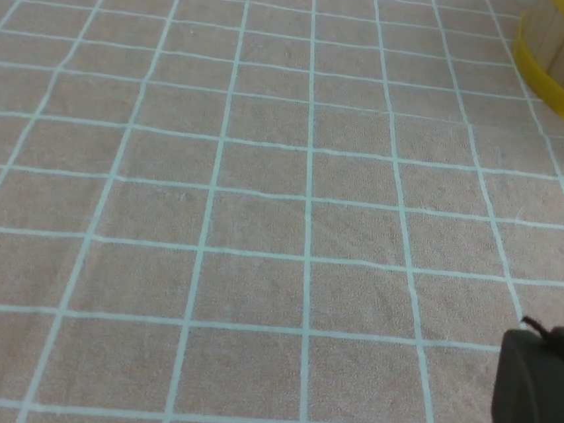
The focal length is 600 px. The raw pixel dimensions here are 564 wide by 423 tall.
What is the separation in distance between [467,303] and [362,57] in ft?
0.668

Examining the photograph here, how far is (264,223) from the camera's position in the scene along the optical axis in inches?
11.13

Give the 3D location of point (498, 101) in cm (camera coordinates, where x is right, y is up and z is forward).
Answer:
(13.9, 7.1, 38.1)

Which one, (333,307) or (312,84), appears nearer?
(333,307)

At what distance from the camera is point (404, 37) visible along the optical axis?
427 millimetres

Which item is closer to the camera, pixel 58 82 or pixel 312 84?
pixel 58 82

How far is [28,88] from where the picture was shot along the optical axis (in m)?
0.336

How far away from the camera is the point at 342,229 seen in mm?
285

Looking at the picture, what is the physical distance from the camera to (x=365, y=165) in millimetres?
322

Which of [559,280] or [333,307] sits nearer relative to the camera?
[333,307]

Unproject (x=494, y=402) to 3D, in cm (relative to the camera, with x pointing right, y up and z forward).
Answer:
(4.2, -3.8, 11.5)

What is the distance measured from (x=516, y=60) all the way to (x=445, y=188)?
0.156 meters

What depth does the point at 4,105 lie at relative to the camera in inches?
12.75

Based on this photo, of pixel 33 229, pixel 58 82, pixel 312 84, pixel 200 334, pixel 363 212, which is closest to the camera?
pixel 200 334

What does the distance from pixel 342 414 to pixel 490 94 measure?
0.830 feet

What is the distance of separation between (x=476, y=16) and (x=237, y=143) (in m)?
0.253

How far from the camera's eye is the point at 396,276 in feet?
0.881

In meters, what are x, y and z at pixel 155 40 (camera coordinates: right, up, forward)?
(-0.080, 0.108, 0.385)

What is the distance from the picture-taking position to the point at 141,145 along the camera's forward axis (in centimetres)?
31.3

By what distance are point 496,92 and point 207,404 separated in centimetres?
28.2

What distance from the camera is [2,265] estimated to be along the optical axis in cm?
25.1

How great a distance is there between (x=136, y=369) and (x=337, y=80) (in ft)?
0.750

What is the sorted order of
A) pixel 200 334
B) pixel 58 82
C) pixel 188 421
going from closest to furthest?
pixel 188 421, pixel 200 334, pixel 58 82
